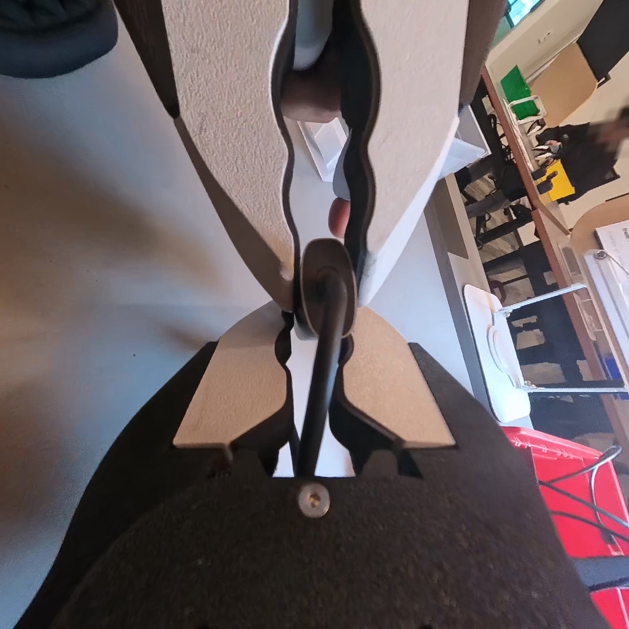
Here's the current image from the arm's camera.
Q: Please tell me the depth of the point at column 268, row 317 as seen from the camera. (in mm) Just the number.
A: 108
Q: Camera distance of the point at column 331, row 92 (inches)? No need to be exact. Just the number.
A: 4
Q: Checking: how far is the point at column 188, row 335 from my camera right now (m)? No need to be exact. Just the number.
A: 0.17
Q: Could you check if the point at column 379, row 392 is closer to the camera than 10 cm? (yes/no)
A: Yes.
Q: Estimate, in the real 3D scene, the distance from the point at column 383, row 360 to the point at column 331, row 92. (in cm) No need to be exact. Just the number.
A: 10
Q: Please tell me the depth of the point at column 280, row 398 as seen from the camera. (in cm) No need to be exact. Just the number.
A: 7
